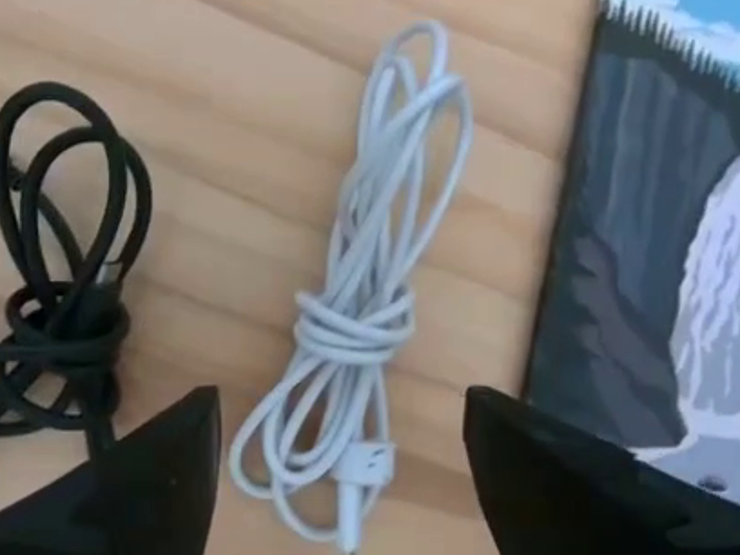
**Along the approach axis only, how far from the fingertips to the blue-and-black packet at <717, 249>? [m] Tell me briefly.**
Roughly 0.124 m.

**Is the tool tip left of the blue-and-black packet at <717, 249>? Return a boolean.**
True

